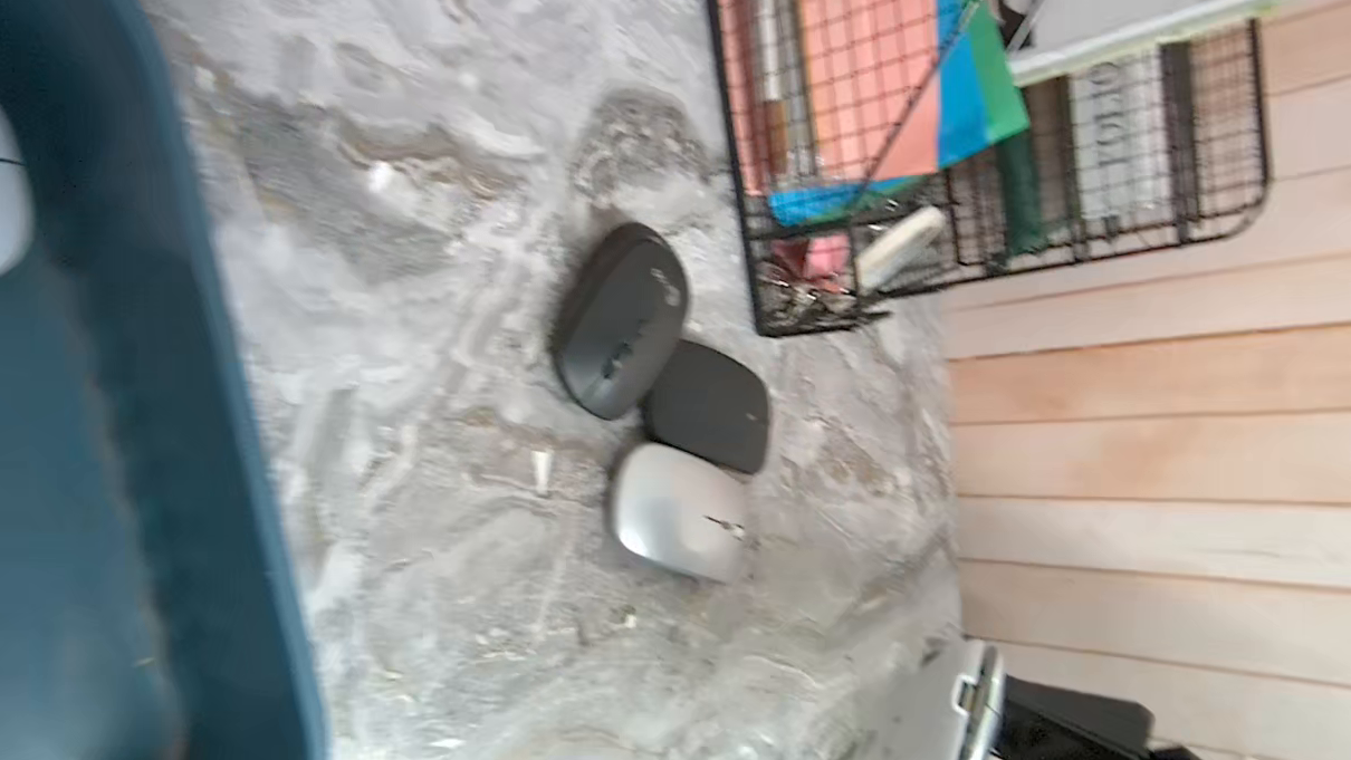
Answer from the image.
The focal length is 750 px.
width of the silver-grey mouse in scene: 0.054 metres
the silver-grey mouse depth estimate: 0.377 metres
